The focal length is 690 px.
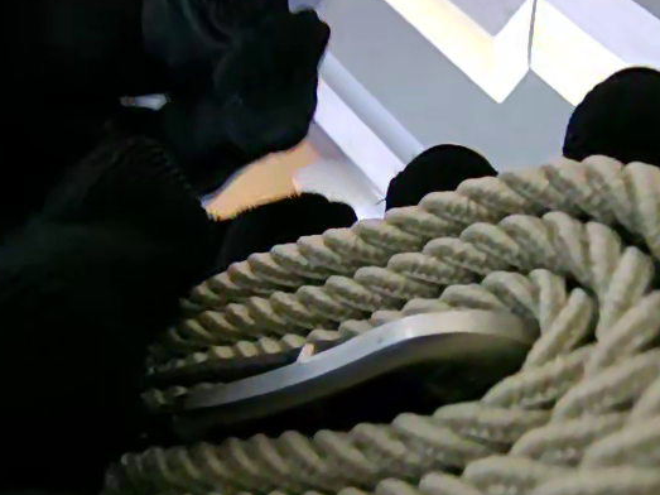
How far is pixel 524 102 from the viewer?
429 mm

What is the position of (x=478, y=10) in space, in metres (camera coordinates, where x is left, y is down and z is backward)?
(-0.101, -0.161, -0.456)

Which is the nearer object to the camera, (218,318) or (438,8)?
(218,318)

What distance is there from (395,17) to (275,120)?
38.2cm

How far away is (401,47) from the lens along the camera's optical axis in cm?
49.1

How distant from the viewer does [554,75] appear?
0.42 metres

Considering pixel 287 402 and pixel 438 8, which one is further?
pixel 438 8

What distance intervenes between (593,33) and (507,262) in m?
0.39

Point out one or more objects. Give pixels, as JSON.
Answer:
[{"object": "coiled beige braided belt", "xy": [544, 416]}]

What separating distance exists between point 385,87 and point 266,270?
1.403ft

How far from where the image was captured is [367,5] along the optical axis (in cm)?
51.4

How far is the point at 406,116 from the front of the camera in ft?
1.58

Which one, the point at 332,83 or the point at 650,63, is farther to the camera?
the point at 332,83

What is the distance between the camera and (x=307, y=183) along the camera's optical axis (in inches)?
20.87

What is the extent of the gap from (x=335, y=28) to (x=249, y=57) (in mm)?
410

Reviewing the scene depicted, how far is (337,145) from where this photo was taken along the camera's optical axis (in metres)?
0.52

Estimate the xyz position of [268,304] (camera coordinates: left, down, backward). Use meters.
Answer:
(0.007, 0.007, -0.084)

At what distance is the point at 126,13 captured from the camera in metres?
0.15
